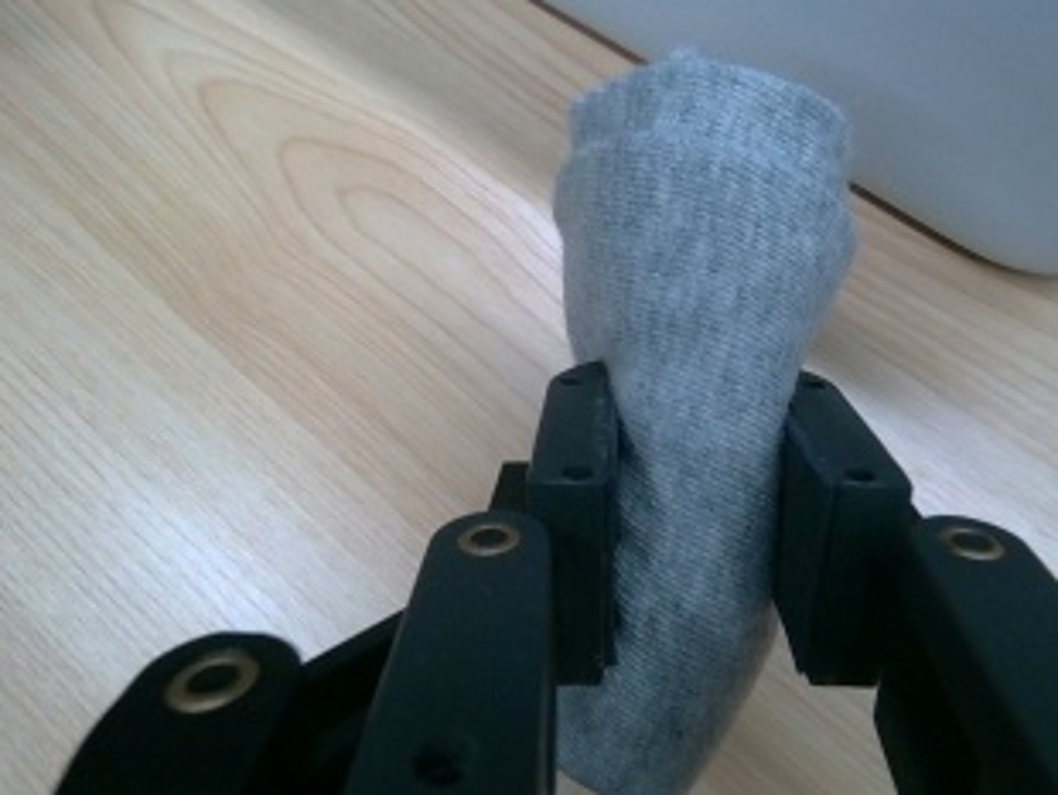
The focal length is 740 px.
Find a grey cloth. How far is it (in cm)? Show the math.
Location: (701, 216)
Endpoints: (704, 59), (704, 765)
Size in the image = 765 - 59 = 706 px
Actual size: about 8.4 cm
Depth = focal length * actual size / size in the image = 740 * 8.4 / 706 = 8.8 cm
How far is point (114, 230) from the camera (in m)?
0.171
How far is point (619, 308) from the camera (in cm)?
9.0
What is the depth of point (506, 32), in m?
0.191
